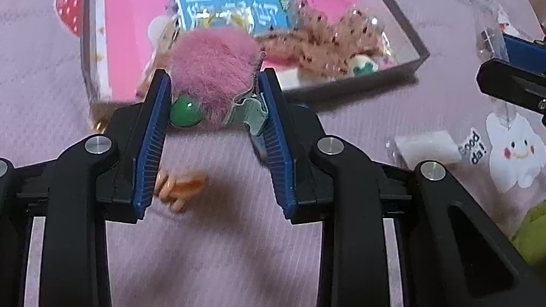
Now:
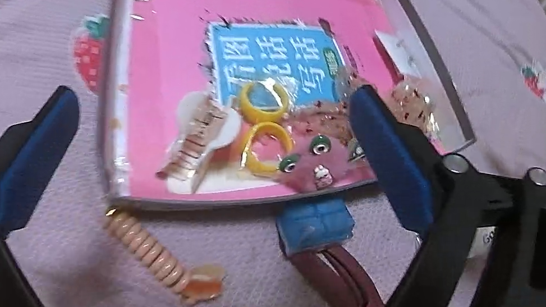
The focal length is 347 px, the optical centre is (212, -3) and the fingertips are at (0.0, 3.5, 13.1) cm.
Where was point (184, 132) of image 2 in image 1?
[156, 59]
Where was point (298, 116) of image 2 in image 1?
[256, 40]
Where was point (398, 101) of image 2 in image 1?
[346, 24]
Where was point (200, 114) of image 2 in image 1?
[169, 44]
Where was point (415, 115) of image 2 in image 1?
[363, 33]
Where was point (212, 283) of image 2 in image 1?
[196, 183]
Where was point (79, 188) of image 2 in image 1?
[69, 113]
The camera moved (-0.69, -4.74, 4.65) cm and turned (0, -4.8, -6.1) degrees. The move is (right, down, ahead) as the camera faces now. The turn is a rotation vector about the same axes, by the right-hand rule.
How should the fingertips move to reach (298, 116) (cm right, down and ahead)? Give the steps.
In image 1: (256, 40)
Lens distortion: too large to triangulate
Depth by eye ≈ 24.6 cm
Right of the camera ≈ 6.6 cm
Down from the camera ≈ 9.0 cm
Offset = (right, down, depth) − fingertips = (6.6, 9.0, 24.6) − (0.0, 3.5, 13.1) = (6.6, 5.5, 11.5) cm
Between the fingers? no
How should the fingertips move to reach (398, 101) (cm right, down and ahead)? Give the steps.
In image 1: (346, 24)
Lens distortion: too large to triangulate
Depth by eye ≈ 23.5 cm
Right of the camera ≈ 14.6 cm
Down from the camera ≈ 8.1 cm
Offset = (right, down, depth) − fingertips = (14.6, 8.1, 23.5) − (0.0, 3.5, 13.1) = (14.6, 4.6, 10.4) cm
Between the fingers? no
